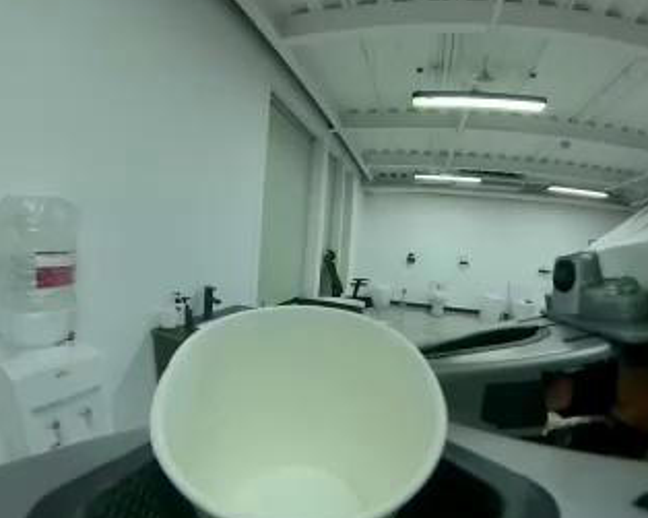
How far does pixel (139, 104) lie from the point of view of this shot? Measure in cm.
Around 116.0 centimetres.
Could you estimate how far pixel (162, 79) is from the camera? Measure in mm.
Somewhere near 1262 millimetres.
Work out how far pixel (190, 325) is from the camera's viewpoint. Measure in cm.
It's 149.3 centimetres away.
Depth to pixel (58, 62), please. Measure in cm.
77.6 centimetres from the camera.
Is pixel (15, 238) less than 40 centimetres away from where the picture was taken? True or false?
False.
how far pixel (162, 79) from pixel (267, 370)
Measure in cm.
roughly 165.6 centimetres
